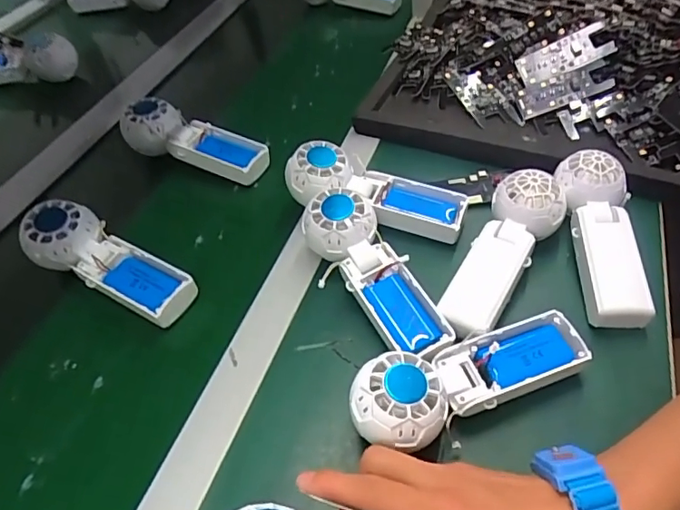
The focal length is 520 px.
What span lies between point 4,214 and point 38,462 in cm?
30.6

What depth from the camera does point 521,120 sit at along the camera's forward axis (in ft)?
1.884

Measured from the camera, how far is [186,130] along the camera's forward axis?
59.5 cm

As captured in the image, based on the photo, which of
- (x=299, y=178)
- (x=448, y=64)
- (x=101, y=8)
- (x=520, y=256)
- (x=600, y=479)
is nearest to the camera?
(x=600, y=479)

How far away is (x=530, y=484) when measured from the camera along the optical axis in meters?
0.285

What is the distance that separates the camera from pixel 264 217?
56.8 centimetres

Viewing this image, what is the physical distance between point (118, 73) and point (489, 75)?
0.781 metres

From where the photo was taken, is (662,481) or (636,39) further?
(636,39)

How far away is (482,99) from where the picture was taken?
0.581 m

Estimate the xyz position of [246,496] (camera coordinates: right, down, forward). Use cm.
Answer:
(-6.1, 16.1, 35.5)

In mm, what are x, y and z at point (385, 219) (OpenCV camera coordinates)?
(43, -33, 480)

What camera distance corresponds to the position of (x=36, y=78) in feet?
2.518

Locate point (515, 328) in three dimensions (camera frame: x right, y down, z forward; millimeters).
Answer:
(132, 56, 382)

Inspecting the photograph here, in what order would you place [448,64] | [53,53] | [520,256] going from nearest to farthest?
[520,256] < [448,64] < [53,53]

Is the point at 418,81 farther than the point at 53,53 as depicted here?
No

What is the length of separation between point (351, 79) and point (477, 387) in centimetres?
49.5

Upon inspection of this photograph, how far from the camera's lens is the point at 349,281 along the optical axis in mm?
426

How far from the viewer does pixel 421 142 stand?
0.559 metres

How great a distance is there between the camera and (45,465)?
39.6cm

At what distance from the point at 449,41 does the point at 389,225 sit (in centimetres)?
30.8

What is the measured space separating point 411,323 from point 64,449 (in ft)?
0.899

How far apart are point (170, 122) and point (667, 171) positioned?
0.527 meters

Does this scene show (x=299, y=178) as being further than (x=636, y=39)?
No
